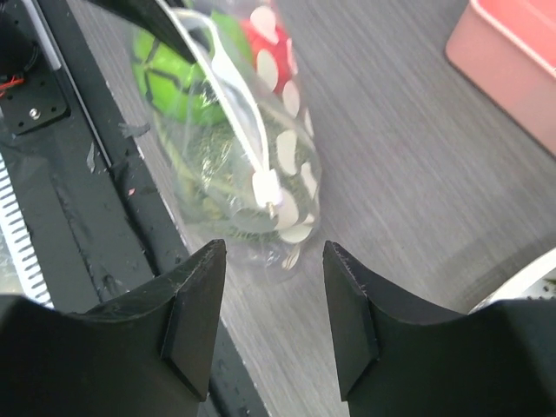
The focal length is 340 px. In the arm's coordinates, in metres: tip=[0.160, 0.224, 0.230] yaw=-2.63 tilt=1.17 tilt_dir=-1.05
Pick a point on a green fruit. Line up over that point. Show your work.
Green fruit: pixel (172, 82)
Spot straight below the gripper: (277, 285)
Error right in the picture ≈ -0.056 m
Error up in the picture ≈ 0.094 m
Picture right, in the arm's axes = (cos(yaw), sin(yaw)) = (cos(-2.63), sin(-2.63)) = (-0.872, -0.490)
Picture up, in the arm's axes = (-sin(yaw), cos(yaw)) = (0.490, -0.872)
Move = error right · picture right + error up · picture up = -0.056 · (-0.872, -0.490) + 0.094 · (0.490, -0.872) = (0.095, -0.055) m
New position = tip + move = (0.160, 0.224) + (0.095, -0.055) = (0.255, 0.169) m
Length of the move = √(0.095² + (-0.055)²) = 0.110 m
Already lined up (within 0.02 m)? 0.110 ≥ 0.02, so no
